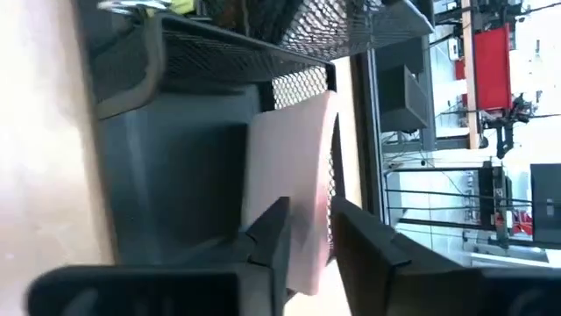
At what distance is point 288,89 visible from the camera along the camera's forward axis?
0.18m

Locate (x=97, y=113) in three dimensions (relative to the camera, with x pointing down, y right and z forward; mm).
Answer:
(-17, -70, 107)

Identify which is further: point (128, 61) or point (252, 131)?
point (252, 131)

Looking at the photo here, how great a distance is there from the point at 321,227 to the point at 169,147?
7.7cm

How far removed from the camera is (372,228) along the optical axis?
76mm

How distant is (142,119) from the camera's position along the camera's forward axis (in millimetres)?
120

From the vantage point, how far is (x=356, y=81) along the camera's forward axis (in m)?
0.30

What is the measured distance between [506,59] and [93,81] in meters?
2.27

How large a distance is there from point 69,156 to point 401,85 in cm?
163.1

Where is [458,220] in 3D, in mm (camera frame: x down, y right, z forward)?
(468, 1349, 2145)

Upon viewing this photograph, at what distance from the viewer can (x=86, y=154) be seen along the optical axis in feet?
0.35

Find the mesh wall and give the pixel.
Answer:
(264, 53)

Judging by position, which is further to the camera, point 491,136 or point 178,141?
point 491,136

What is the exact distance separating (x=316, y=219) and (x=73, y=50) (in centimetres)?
10.9

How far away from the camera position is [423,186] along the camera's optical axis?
2.29 metres

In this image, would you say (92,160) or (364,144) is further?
(364,144)

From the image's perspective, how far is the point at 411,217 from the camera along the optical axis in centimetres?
238.4

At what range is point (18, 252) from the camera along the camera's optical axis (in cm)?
9.0
